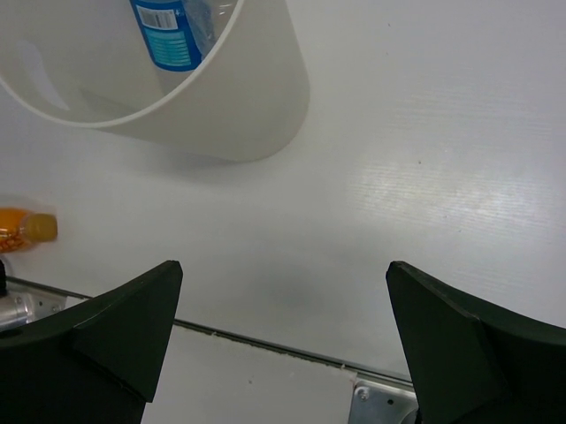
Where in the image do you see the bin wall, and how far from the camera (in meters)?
(230, 97), 0.226 meters

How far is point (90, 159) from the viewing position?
1.580 feet

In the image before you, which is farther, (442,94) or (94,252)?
(94,252)

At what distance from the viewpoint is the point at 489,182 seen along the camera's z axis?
368 mm

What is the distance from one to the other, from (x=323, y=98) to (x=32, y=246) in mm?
466

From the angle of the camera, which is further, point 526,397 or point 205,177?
point 205,177

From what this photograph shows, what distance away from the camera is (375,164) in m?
0.395

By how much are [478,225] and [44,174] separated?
578 millimetres

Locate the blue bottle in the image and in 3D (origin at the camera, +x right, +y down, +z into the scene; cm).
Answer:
(172, 31), at (-9.6, -15.1, 28.1)

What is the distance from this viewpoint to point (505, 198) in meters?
0.365

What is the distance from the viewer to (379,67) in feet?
1.292

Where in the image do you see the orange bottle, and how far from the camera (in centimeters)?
[22,228], 46.1 centimeters

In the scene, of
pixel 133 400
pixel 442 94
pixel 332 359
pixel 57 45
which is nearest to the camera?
pixel 133 400

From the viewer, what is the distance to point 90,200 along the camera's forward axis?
18.97 inches

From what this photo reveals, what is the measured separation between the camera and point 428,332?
10.7cm

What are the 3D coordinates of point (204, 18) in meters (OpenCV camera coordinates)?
(-0.068, -0.159, 0.277)

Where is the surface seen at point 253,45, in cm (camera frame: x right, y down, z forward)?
(-2.2, -10.4, 21.0)

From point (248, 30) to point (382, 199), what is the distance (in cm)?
25.2

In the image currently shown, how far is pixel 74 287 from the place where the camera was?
487 mm

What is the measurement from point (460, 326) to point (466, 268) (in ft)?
1.063
